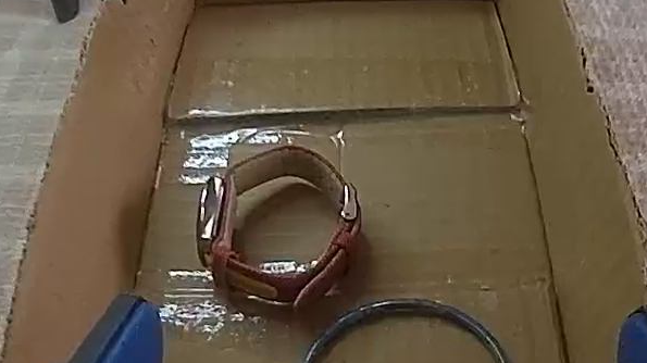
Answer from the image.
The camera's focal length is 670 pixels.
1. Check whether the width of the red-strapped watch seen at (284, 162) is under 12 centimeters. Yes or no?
yes
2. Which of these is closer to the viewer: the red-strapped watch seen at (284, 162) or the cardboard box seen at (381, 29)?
red-strapped watch
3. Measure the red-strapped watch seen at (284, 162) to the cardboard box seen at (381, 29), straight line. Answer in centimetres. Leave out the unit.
9.6
